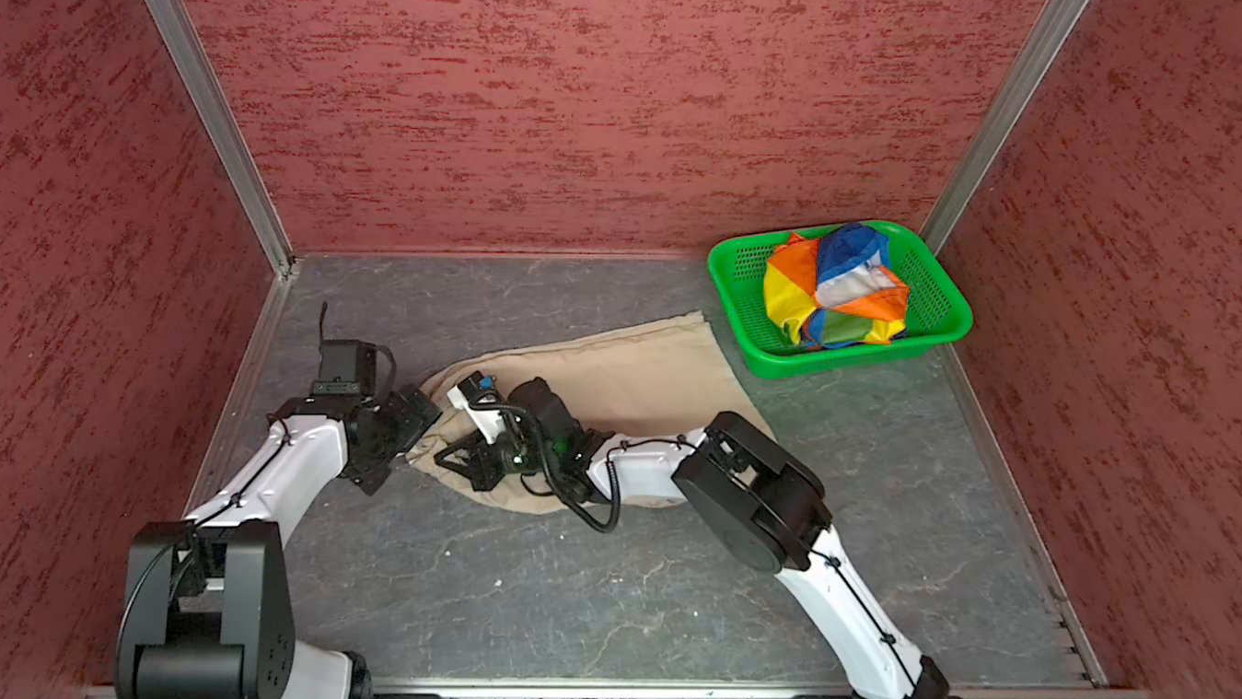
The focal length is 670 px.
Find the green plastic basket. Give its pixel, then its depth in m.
(856, 297), 0.982 m
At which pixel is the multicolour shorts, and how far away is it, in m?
(841, 287), 1.015 m
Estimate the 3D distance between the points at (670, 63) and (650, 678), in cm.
82.2
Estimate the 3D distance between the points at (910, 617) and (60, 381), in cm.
104.1
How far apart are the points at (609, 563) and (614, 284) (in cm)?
50.7
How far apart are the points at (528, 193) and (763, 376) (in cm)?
50.0
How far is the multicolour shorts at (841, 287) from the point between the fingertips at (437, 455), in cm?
64.9
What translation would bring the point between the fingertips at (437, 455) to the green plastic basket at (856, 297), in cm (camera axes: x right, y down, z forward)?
60.8, -22.4, 4.3
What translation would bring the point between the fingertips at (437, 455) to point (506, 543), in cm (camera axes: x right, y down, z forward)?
10.1, 11.1, -4.2
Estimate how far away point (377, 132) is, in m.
1.063
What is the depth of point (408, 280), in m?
1.209
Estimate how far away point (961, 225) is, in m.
1.166
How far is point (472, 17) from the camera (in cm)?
91.8
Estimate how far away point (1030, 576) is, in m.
0.887
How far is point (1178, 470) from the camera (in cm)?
74.3
